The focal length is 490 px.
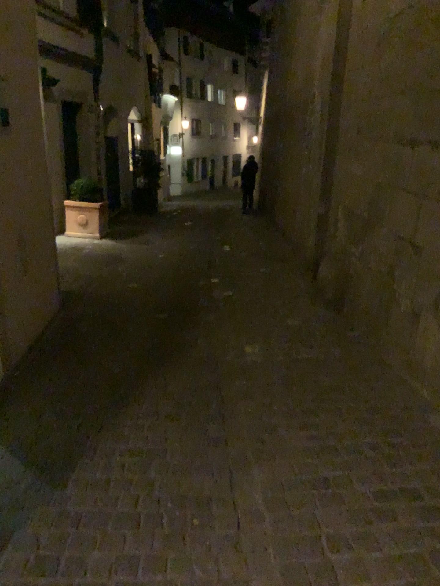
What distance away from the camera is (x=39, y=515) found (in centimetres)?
189

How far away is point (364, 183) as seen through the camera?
3922 millimetres

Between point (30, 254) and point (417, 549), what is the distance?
274 cm

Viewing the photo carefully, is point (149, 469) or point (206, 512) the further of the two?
point (149, 469)

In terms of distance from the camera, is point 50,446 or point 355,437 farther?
point 355,437

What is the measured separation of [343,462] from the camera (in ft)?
7.45

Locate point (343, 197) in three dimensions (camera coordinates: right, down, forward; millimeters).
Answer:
(1107, -797, 4348)

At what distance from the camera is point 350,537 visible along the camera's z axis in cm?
185

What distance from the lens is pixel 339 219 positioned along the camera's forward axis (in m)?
4.36

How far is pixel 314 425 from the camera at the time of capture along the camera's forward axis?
101 inches

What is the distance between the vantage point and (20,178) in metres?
3.09

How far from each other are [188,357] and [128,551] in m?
1.73

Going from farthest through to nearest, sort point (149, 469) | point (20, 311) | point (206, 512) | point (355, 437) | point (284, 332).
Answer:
1. point (284, 332)
2. point (20, 311)
3. point (355, 437)
4. point (149, 469)
5. point (206, 512)

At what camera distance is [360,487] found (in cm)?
210

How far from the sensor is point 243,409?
273cm

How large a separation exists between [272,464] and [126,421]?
802 millimetres

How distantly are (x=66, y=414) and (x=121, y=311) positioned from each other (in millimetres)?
1751

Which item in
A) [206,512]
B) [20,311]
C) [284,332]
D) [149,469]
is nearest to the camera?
[206,512]

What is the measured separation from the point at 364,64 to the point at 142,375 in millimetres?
3066

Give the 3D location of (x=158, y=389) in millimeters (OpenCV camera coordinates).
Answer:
(-365, 614, 2930)

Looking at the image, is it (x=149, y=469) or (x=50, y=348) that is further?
(x=50, y=348)

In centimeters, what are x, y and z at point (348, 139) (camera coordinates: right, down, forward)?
(116, -132, 439)

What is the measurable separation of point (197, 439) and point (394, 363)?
4.88 ft
